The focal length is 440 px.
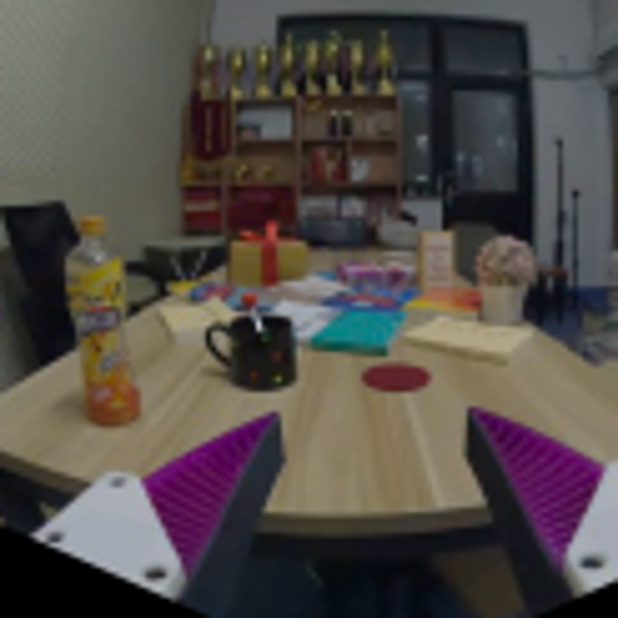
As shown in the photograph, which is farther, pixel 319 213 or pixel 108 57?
pixel 319 213

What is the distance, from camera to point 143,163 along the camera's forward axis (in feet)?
9.056

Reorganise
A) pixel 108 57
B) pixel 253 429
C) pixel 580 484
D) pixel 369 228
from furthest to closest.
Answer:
1. pixel 369 228
2. pixel 108 57
3. pixel 253 429
4. pixel 580 484

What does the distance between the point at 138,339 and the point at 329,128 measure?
121.54 inches

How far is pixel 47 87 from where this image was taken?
5.484ft

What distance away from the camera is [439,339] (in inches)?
26.80

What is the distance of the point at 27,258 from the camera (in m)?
1.431

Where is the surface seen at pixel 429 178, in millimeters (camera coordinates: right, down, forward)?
(1017, -1105, 3529)

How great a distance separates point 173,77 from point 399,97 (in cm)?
185.1

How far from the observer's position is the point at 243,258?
43.02 inches

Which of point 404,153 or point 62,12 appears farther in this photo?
point 404,153

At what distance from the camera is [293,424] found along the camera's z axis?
453 millimetres

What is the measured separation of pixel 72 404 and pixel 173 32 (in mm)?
3285

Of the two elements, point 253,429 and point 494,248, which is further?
point 494,248

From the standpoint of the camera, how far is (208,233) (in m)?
3.533

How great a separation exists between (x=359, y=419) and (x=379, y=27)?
3826 millimetres

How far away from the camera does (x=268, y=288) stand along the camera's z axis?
1050 mm

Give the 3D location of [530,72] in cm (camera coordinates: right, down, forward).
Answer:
(195.3, -209.2, 316.8)

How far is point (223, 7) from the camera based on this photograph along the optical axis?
3.289 metres

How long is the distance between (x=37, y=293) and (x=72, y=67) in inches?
49.17

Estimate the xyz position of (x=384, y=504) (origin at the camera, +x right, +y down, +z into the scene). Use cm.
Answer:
(5.1, 15.0, 30.7)

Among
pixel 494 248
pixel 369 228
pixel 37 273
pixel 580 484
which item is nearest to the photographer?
pixel 580 484

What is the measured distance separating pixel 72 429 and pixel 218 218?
3.242 m
